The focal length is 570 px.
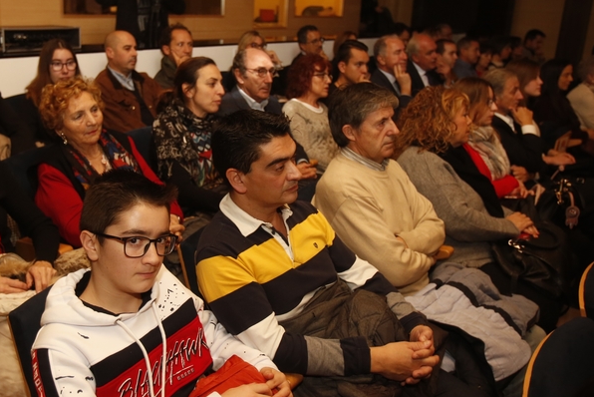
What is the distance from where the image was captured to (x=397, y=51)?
16.5 ft

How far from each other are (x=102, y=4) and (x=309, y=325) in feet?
14.9

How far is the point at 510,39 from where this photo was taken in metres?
7.61

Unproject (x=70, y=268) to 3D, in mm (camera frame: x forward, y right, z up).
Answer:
(1932, -804, -250)

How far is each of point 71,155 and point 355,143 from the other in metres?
1.21

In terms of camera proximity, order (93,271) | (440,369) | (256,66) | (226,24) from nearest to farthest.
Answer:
1. (93,271)
2. (440,369)
3. (256,66)
4. (226,24)

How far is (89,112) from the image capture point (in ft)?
7.76

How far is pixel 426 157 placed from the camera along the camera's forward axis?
104 inches

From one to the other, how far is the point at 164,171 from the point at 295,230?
46.5 inches

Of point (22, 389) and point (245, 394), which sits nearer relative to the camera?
point (245, 394)

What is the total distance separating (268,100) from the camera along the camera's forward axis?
3697 millimetres

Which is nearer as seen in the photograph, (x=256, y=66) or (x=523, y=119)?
(x=256, y=66)

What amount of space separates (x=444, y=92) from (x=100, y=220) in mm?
1966

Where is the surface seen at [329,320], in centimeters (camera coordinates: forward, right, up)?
(177, 9, -37)

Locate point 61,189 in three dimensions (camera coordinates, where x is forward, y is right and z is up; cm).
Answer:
(231, -100, 4)

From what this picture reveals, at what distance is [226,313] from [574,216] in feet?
8.67

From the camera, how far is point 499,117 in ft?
12.5

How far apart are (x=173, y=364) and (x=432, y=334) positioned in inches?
32.2

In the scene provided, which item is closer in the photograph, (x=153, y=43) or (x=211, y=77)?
(x=211, y=77)

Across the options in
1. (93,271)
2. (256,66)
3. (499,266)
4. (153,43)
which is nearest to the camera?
(93,271)

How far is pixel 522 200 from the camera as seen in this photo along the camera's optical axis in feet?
10.5

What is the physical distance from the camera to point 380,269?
213cm

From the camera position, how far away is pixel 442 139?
2.70 metres
